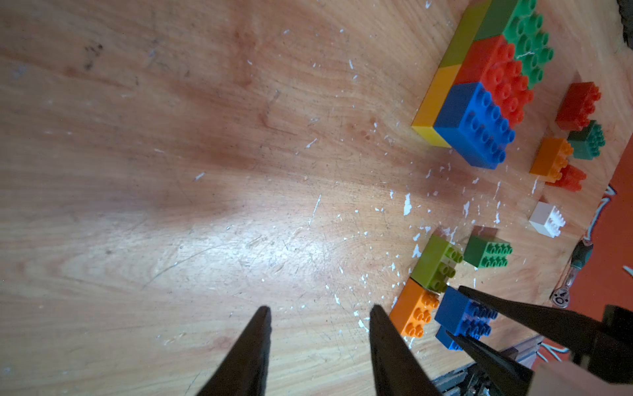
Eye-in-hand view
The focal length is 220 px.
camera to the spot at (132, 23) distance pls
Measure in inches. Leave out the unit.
3.6
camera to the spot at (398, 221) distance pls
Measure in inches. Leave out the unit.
7.9
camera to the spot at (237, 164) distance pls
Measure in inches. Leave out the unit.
4.9
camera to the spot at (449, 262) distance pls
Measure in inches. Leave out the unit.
8.7
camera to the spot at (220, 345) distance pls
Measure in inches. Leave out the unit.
5.9
